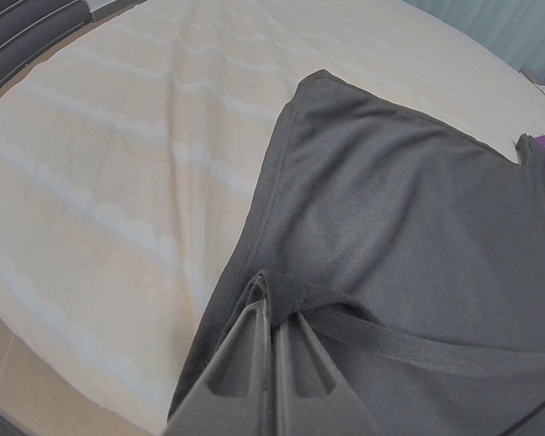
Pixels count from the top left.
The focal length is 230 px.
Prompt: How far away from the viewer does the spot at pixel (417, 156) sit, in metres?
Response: approx. 0.194 metres

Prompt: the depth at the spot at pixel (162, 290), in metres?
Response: approx. 0.126 metres

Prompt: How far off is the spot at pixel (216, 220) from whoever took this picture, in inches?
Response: approx. 5.9 inches

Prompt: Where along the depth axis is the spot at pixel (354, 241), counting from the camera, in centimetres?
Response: approx. 15.6 centimetres

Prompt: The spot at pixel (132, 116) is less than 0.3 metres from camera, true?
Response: yes

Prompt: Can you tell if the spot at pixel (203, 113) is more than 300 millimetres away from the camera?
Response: no

